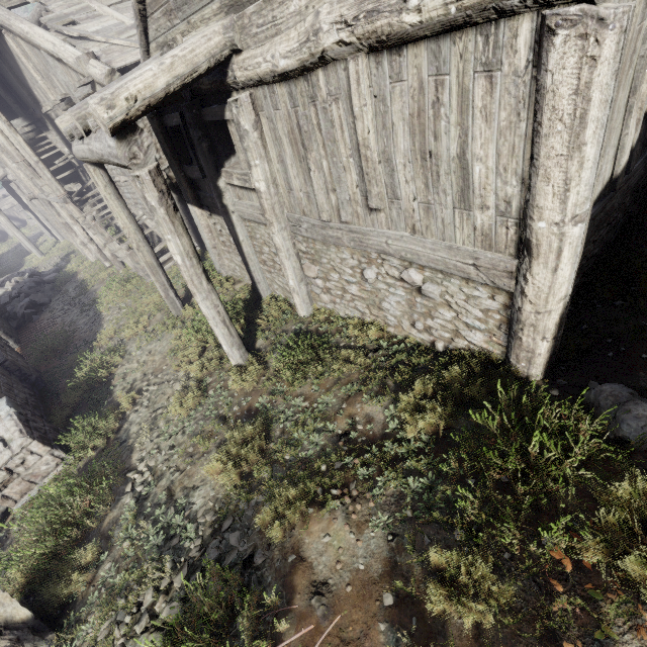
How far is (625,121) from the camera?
355cm

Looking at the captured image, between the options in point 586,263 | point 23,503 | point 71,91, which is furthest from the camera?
point 71,91

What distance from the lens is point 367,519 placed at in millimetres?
3625

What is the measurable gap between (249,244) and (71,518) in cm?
656

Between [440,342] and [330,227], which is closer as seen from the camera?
[440,342]

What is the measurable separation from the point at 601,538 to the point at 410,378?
259 centimetres

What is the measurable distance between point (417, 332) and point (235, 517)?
3937 millimetres

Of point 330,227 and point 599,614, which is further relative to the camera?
point 330,227

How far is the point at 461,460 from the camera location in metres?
3.70

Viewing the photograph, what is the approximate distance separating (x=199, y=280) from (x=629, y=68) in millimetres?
6245

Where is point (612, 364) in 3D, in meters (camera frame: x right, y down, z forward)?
(3.49, 0.49, 3.91)

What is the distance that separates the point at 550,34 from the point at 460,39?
2.48ft

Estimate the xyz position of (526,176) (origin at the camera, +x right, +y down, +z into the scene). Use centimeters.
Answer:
(187, -135, 298)

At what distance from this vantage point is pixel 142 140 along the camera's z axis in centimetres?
477

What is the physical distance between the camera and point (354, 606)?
9.81ft

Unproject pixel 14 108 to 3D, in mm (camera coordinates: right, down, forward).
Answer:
(-14596, -10153, 15289)

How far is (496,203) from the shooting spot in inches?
131

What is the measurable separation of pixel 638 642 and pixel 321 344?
5274 mm

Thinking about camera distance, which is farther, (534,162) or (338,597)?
(338,597)

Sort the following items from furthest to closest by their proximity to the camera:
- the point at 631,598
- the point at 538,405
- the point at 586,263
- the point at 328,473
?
the point at 586,263 → the point at 328,473 → the point at 538,405 → the point at 631,598

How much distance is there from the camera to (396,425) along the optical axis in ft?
14.5

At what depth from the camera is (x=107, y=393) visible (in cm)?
933

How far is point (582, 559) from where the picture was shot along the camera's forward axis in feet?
8.41
